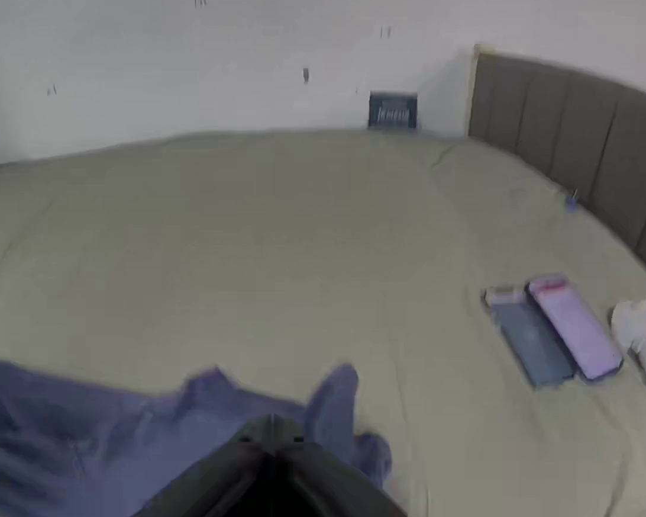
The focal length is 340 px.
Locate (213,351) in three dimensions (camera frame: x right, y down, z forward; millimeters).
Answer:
(-117, 100, 339)

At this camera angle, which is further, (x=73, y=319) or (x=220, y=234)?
(x=220, y=234)

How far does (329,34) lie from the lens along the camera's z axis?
0.975 metres

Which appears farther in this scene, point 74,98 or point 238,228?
point 74,98

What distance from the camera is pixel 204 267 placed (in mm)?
472

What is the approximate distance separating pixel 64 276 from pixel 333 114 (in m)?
0.983

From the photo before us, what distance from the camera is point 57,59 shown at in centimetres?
83.6

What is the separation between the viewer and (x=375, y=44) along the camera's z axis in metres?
1.008

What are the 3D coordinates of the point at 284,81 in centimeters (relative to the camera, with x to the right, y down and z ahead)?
(-11.4, -60.1, 104.0)

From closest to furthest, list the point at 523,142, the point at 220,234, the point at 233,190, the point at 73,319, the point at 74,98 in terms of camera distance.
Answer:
the point at 73,319 → the point at 220,234 → the point at 233,190 → the point at 523,142 → the point at 74,98

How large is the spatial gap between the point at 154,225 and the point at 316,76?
787mm

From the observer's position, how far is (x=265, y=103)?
1068 mm

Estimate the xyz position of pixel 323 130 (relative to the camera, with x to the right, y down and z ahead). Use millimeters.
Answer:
(9, -451, 1141)

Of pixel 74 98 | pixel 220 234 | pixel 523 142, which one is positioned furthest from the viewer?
pixel 74 98

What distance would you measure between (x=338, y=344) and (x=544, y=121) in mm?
767

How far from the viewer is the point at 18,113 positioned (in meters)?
0.891

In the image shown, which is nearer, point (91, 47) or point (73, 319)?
point (73, 319)

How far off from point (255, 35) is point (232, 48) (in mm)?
89

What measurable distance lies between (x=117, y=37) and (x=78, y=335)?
109.6cm

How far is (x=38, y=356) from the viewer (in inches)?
11.25

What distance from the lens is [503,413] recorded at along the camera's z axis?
29.0cm

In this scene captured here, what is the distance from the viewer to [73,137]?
99.9cm

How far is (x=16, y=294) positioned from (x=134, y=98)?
90.0 centimetres
